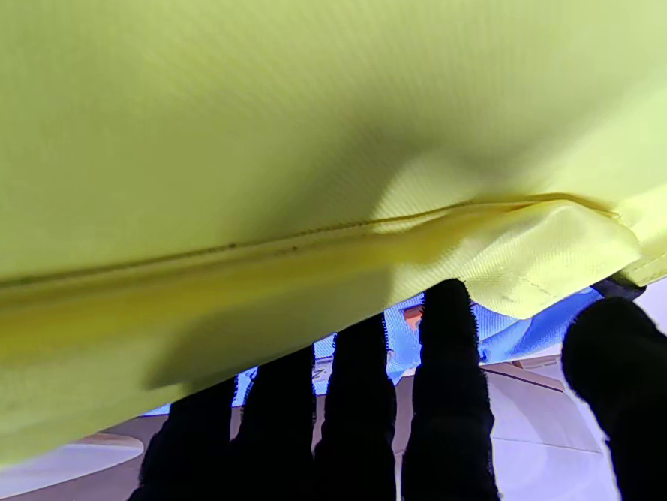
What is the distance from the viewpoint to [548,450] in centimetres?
55.5

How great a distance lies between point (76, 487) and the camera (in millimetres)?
407

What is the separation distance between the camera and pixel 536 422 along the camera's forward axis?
57.4cm

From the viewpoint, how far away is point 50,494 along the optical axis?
0.400 m

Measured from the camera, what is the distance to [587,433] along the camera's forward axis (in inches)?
23.89

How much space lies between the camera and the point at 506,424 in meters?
0.551

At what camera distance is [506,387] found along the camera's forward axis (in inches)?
23.18
